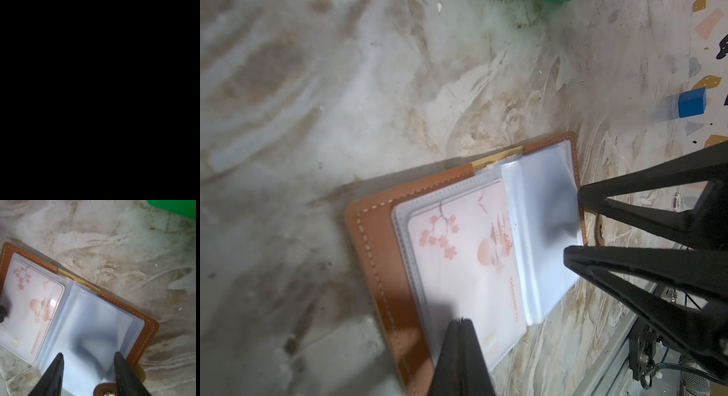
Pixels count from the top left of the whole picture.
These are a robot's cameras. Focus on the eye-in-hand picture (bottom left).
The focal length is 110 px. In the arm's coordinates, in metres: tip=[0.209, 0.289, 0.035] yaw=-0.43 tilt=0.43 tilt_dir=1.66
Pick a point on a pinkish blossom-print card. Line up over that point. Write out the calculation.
Pinkish blossom-print card: at (32, 313)
Going straight down, the gripper lands at: (90, 350)
Error right in the image ≈ -0.058 m
Error up in the image ≈ 0.032 m
Image right, in the arm's axes = (cos(yaw), sin(yaw)) = (cos(-0.43), sin(-0.43)) = (0.909, -0.417)
Image up, in the arm's axes = (-sin(yaw), cos(yaw)) = (0.417, 0.909)
Move = error right × image right + error up × image up = -0.058 × (0.909, -0.417) + 0.032 × (0.417, 0.909) = (-0.039, 0.053) m
Goal = tip + move = (0.209, 0.289) + (-0.039, 0.053) = (0.170, 0.342) m
Length of the move = √((-0.039)² + 0.053²) = 0.066 m
Lined up before moving (within 0.02 m)? 0.066 ≥ 0.02, so no
